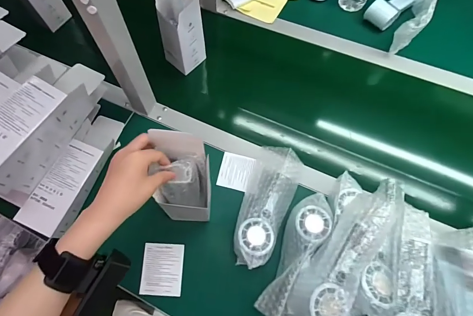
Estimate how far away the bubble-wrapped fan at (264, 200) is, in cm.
50.9
